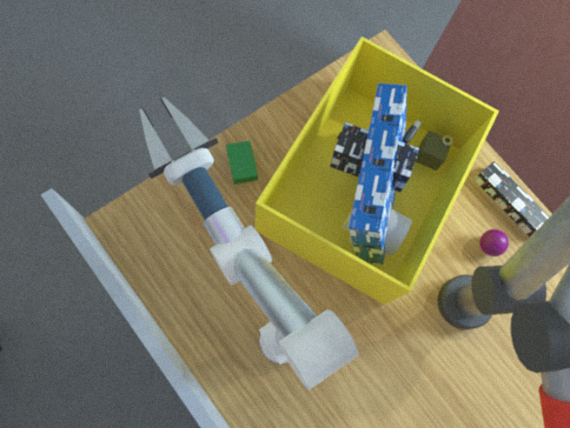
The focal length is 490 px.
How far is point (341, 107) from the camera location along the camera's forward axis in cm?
109.2

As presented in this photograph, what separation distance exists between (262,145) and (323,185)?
15.7cm

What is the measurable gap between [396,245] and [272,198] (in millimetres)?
253

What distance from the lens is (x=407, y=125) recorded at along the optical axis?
1.090m

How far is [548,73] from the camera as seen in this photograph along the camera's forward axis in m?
1.271

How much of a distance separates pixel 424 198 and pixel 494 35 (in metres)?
0.625

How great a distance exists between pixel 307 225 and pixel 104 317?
2.769ft

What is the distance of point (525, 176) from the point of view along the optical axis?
1566 mm

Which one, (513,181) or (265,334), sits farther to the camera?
(513,181)

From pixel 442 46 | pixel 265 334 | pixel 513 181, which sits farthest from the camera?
pixel 442 46

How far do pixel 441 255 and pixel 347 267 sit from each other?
0.820ft

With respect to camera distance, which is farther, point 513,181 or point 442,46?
point 442,46

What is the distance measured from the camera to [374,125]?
85.5 cm

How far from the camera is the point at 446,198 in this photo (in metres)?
0.917

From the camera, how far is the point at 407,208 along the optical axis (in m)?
1.029

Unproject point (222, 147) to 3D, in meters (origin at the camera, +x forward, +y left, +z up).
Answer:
(1.046, 0.131, 0.141)

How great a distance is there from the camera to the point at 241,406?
892 mm

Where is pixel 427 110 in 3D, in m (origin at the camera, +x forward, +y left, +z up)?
(1.027, -0.301, 0.218)

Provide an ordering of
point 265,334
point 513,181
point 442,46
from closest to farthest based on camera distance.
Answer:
point 265,334, point 513,181, point 442,46

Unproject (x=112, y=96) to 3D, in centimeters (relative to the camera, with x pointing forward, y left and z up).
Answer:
(175.0, 60.4, 41.3)

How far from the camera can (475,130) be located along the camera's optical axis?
99.6 cm

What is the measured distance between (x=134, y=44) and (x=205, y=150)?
1.262 m
